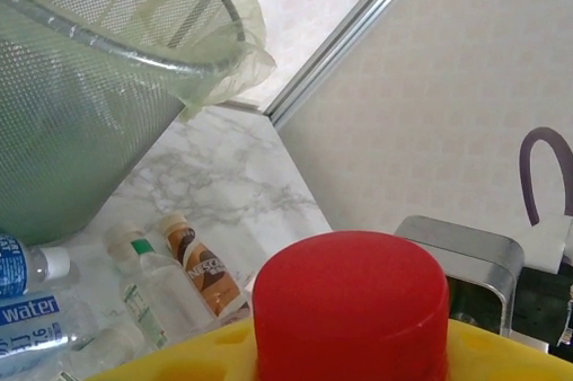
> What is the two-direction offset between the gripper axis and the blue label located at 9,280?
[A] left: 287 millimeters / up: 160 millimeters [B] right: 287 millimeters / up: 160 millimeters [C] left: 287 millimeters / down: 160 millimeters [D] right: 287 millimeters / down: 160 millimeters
C
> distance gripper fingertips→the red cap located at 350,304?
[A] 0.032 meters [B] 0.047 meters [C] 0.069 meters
A
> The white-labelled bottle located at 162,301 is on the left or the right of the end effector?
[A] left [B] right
A
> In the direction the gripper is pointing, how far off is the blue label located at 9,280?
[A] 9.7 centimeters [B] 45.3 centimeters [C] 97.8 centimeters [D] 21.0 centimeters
D
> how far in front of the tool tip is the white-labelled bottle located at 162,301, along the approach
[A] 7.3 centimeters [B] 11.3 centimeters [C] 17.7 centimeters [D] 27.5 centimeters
D
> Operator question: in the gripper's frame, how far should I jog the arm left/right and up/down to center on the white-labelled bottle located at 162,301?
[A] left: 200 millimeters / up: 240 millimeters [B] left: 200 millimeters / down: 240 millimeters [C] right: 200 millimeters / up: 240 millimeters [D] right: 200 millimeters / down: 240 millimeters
B
